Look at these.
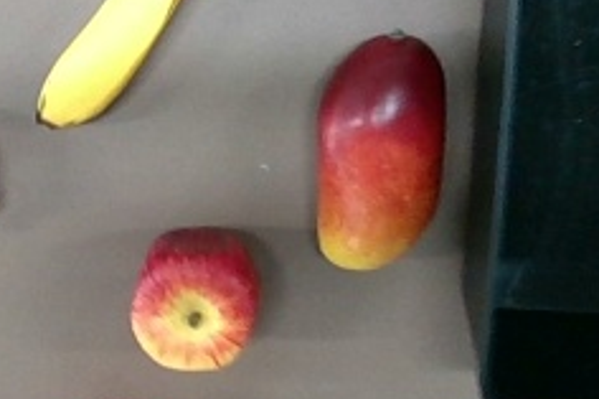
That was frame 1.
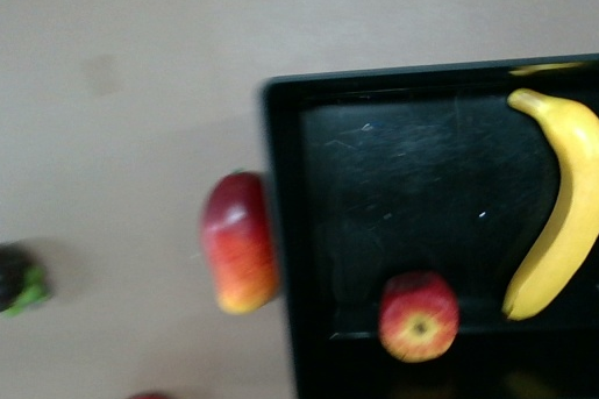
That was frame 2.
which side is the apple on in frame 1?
left
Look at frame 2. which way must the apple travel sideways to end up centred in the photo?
left
